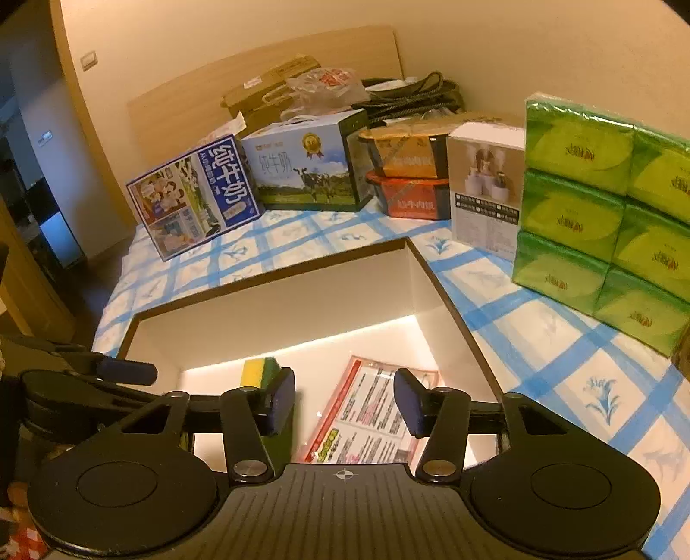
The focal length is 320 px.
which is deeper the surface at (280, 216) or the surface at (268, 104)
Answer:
the surface at (268, 104)
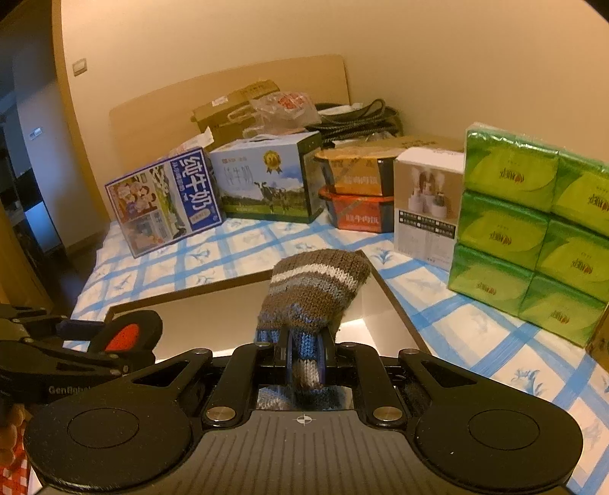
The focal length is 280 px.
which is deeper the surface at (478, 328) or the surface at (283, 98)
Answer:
the surface at (283, 98)
